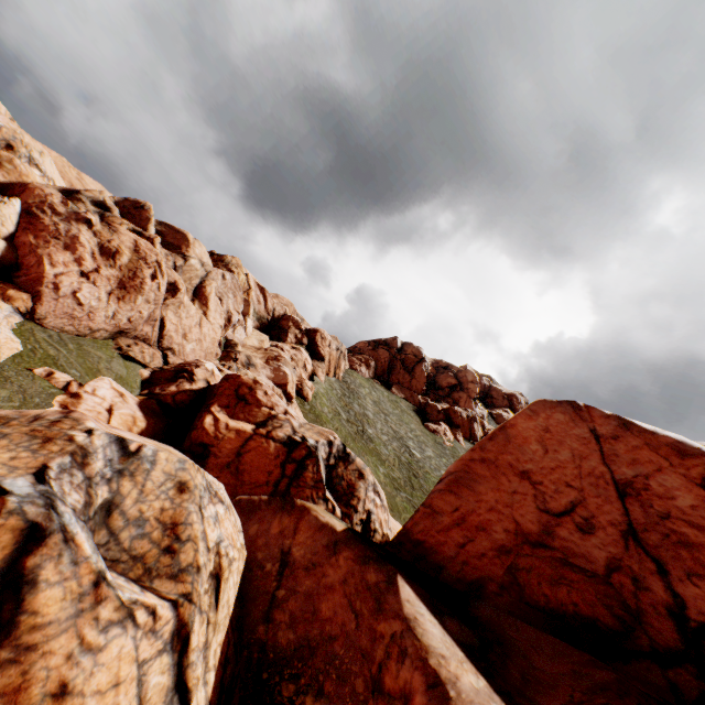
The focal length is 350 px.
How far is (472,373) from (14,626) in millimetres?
78085

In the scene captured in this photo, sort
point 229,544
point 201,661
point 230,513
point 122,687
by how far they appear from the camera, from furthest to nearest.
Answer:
point 230,513, point 229,544, point 201,661, point 122,687

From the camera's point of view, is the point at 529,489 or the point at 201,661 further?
the point at 529,489

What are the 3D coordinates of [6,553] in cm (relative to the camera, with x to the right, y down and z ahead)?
(-499, 290, 508)

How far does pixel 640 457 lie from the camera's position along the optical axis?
16.6 meters

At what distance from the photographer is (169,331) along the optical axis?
2092 centimetres

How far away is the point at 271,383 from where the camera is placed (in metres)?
30.0

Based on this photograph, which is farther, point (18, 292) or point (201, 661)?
point (18, 292)

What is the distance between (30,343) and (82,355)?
5.84ft

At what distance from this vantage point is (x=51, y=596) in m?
5.21

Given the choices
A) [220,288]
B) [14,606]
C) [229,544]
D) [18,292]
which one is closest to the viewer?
[14,606]

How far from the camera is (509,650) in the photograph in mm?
9812

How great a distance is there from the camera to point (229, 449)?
49.8 ft

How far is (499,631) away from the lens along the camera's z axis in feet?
34.7

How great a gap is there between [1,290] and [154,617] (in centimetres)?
1471

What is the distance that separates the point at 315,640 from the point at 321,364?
38.6 meters

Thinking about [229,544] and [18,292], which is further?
[18,292]

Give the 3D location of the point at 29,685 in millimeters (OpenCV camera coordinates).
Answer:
(-4385, 4520, 4781)

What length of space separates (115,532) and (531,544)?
15686 millimetres

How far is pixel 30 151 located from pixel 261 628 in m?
80.5

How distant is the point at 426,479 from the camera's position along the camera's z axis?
133 ft

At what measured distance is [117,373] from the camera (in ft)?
52.9

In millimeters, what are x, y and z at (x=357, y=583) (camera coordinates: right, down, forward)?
(149, 6951, 10617)
